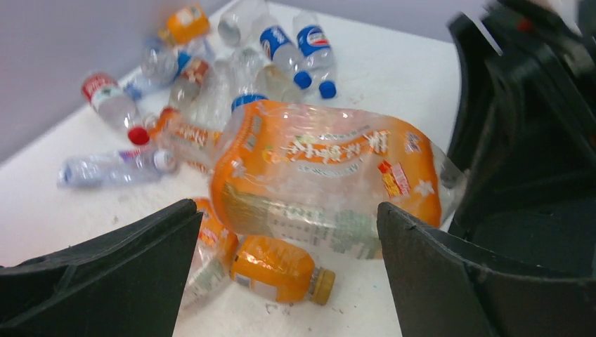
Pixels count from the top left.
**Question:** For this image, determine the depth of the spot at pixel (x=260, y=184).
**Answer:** 18.6 centimetres

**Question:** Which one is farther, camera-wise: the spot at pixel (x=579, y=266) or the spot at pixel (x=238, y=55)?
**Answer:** the spot at pixel (x=238, y=55)

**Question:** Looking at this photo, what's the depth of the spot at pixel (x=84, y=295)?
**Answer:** 7.1 centimetres

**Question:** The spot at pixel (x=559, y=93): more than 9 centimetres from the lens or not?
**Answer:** yep

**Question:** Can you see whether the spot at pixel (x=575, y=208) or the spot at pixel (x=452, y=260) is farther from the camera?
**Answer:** the spot at pixel (x=575, y=208)

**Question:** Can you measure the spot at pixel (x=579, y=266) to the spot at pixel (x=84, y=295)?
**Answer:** 48.7 centimetres

